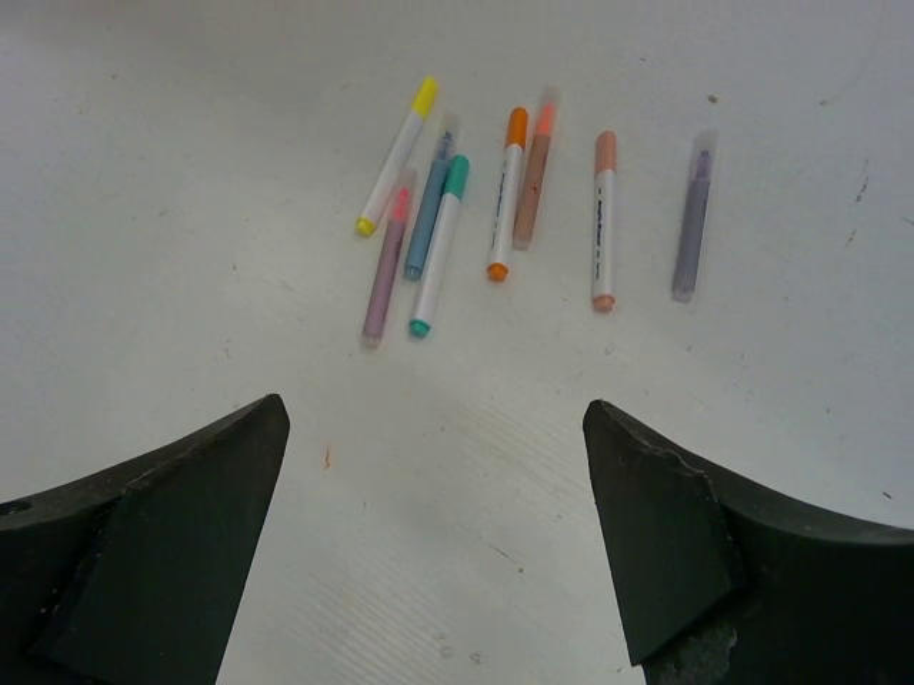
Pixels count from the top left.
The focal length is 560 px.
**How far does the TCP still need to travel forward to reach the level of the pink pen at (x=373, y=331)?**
0.133 metres

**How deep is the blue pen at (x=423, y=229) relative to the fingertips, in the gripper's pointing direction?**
0.194 metres

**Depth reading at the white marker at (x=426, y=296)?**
0.331 metres

